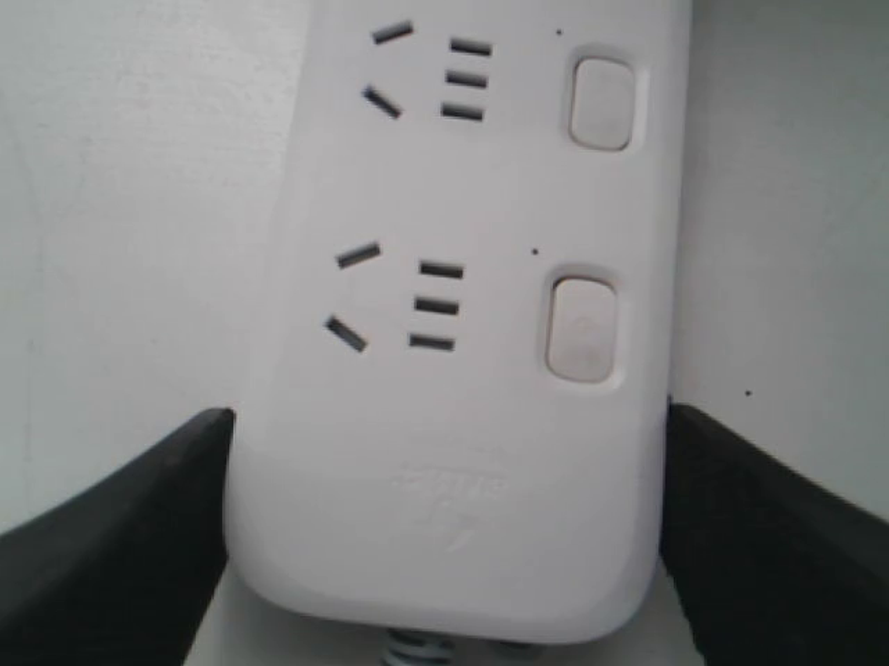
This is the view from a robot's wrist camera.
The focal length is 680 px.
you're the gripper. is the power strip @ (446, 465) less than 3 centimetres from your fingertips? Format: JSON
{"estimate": true}
